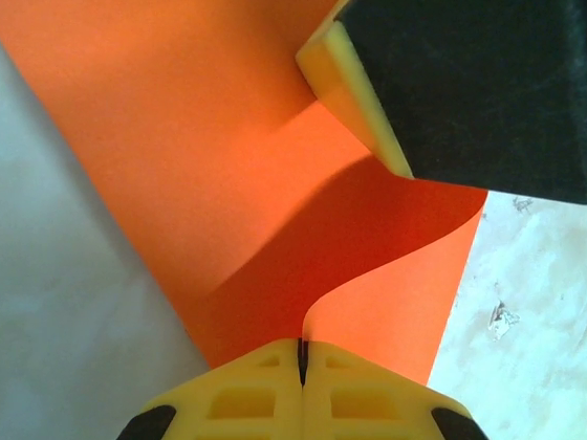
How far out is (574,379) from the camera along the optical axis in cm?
19.1

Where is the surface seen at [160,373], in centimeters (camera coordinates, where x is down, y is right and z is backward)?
(3.7, -3.2, -9.9)

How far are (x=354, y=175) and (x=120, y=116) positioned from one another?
0.061m

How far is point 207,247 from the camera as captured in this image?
10.0cm

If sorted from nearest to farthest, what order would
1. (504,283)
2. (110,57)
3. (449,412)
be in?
(449,412) → (110,57) → (504,283)

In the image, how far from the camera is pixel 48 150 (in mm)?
84

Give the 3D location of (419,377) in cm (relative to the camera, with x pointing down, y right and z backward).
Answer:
(5.1, 4.1, -13.3)

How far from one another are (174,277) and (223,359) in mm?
25

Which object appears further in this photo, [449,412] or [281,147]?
[281,147]

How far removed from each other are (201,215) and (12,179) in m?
0.039

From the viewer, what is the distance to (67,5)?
0.264 feet

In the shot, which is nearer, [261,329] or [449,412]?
[449,412]

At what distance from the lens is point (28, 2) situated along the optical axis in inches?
3.08

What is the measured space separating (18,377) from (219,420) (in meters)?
0.052

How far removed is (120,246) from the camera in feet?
0.303

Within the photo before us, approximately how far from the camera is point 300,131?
0.106m

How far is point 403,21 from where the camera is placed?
0.062 metres

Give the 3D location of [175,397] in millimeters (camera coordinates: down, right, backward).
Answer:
(29, -19, -68)

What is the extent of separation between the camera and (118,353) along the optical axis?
9.5cm

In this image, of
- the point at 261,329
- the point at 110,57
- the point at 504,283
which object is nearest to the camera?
the point at 110,57

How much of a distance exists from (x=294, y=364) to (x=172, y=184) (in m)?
0.048

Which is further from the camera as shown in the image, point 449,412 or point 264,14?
point 264,14

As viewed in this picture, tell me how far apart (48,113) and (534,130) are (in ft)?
0.297
